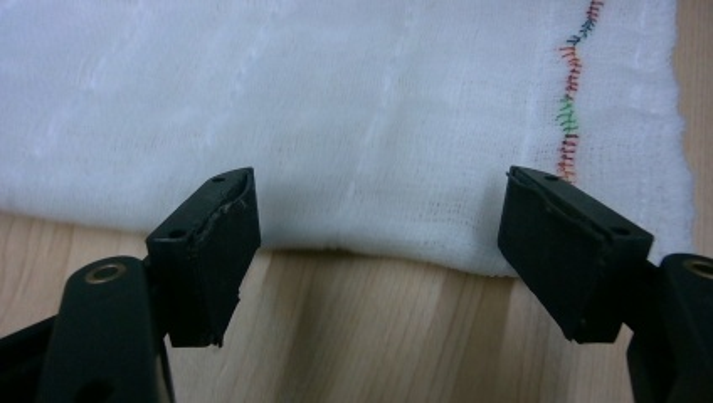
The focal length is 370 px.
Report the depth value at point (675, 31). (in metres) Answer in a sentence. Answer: Looking through the camera, point (675, 31) is about 0.135 m away.
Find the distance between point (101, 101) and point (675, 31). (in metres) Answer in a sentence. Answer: The distance from point (101, 101) to point (675, 31) is 0.214 m.
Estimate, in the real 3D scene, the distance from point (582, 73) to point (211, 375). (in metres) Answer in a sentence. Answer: The Euclidean distance from point (582, 73) to point (211, 375) measures 0.155 m.
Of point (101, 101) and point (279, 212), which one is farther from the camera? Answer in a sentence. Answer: Of the pair point (279, 212) and point (101, 101), the one farther out is point (101, 101).
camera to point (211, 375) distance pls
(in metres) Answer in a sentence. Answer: The estimated depth of point (211, 375) from the camera is 0.100 m.
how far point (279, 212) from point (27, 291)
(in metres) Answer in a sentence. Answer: Point (279, 212) and point (27, 291) sit about 0.080 m from each other.
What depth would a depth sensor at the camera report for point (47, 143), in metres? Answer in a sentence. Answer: The distance from the camera to point (47, 143) is 0.127 m.
